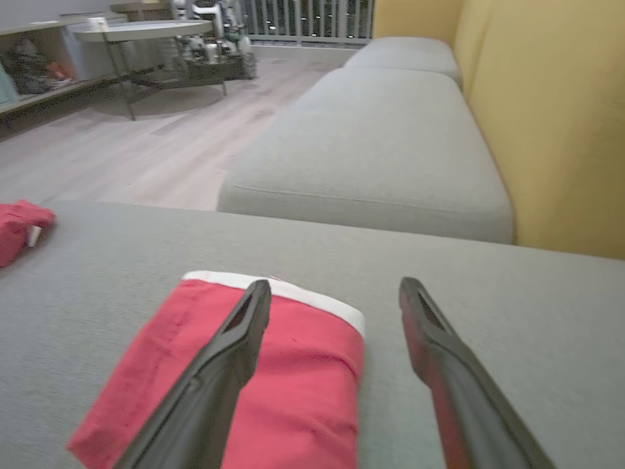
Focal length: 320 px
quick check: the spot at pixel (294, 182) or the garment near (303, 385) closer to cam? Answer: the garment near (303, 385)
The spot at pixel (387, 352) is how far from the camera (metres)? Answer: 0.26 m
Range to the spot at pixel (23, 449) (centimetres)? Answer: 21 cm
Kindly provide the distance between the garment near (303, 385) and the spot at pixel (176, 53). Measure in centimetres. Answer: 347 cm
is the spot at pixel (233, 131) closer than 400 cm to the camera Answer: yes
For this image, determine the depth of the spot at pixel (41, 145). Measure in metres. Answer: 1.81 m
